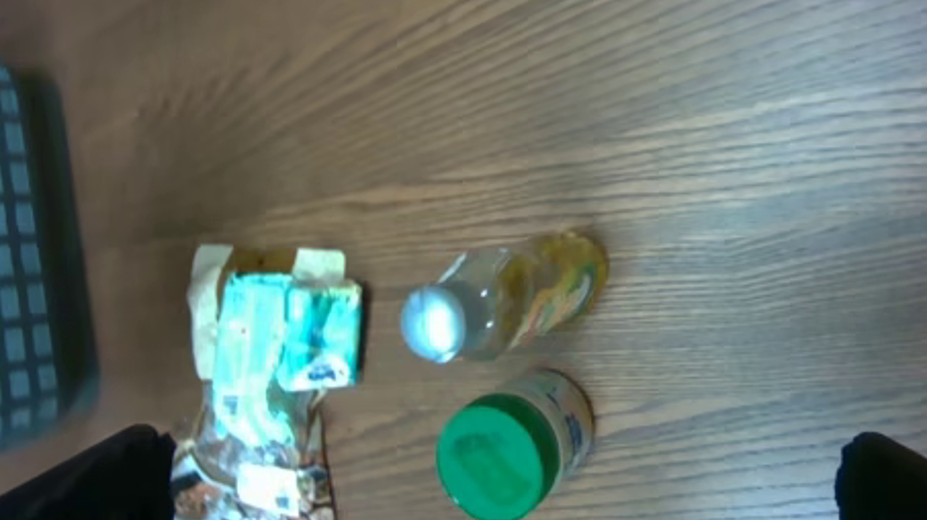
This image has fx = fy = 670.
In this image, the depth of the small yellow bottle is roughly 303 millimeters.
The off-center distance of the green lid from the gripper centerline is 14 millimeters left.
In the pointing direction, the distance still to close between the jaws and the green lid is 197 millimeters.
